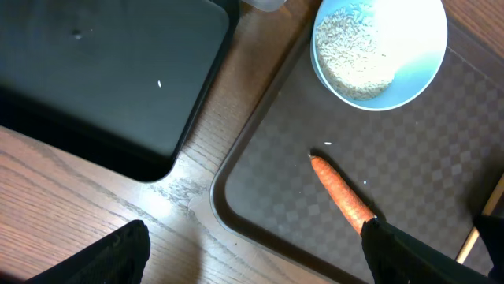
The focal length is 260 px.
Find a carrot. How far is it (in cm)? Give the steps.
Location: (356, 211)
Edges: (331, 197), (346, 184)
Apparent size = √((346 - 331)² + (197 - 184)²) = 20 px
Physical size ≈ 2.1 cm
Distance = focal length · physical size / apparent size = 260 · 2.1 / 20 = 27.3 cm
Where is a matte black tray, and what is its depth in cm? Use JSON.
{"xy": [415, 154], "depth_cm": 28.6}
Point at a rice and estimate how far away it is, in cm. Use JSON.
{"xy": [357, 70], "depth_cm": 24.8}
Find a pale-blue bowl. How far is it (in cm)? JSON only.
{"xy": [413, 27], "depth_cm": 23.9}
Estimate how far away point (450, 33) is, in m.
0.262
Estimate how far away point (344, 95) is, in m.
0.245
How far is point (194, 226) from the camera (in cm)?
28.3
